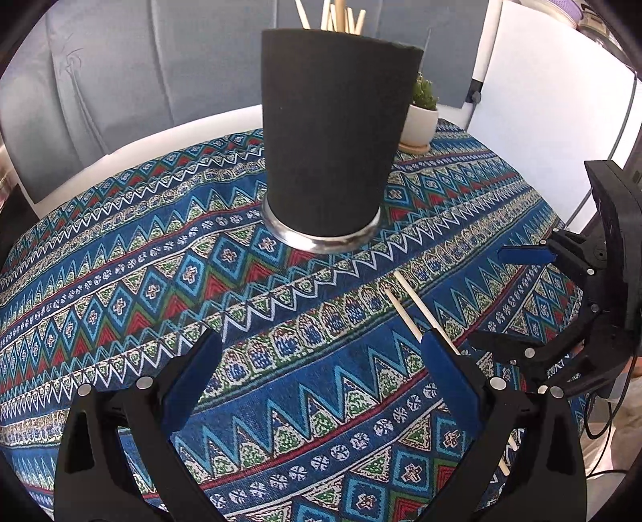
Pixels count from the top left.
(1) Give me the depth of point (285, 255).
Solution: 20.2 centimeters
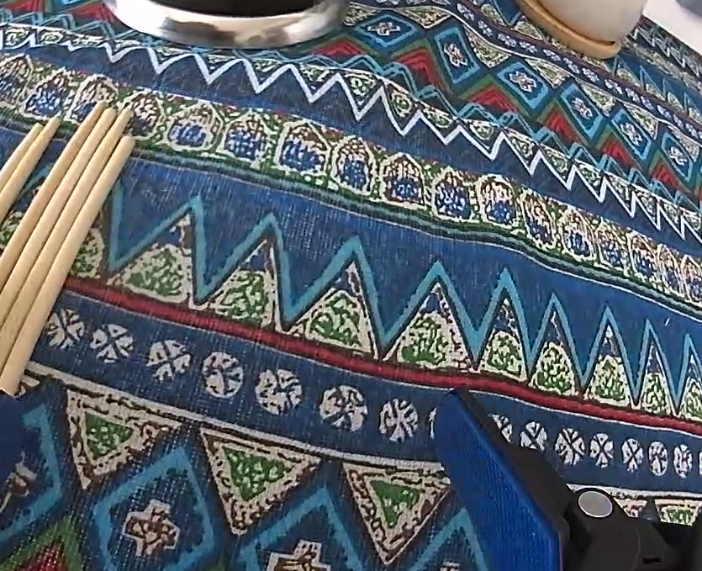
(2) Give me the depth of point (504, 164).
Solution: 19.1 centimeters
